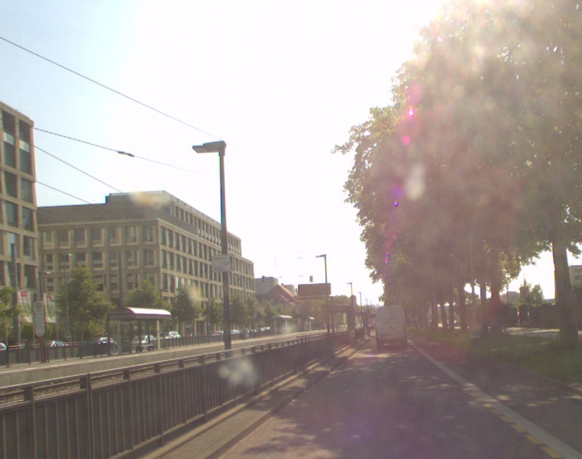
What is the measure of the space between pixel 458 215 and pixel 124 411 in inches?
1059

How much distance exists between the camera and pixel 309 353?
17.0 metres

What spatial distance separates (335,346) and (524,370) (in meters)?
12.3

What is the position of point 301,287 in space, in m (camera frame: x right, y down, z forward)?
(0.66, 2.94, 26.61)

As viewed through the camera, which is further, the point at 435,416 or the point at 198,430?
the point at 435,416

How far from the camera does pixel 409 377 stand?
13.9 m

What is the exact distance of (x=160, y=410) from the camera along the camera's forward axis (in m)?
6.03

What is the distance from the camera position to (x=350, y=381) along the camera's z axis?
13.3 metres

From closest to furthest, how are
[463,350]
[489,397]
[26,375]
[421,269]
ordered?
[489,397] → [26,375] → [463,350] → [421,269]

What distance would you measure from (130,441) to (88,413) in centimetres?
87

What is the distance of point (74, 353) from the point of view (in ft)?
100.0

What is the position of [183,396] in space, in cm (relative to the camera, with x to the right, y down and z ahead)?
(-133, 212, 673)

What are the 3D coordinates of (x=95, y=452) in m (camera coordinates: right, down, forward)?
(-1.70, 1.96, 4.69)

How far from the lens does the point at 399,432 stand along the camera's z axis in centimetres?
671

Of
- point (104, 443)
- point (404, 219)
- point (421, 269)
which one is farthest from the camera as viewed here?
point (421, 269)

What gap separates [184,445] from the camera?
6118 mm

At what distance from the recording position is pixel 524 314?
187 ft

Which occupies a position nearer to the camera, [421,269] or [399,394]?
[399,394]

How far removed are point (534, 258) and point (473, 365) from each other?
36735 mm

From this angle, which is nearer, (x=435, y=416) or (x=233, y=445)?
(x=233, y=445)

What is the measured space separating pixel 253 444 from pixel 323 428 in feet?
4.00

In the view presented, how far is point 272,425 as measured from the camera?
7620 millimetres

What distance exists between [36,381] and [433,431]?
18385mm
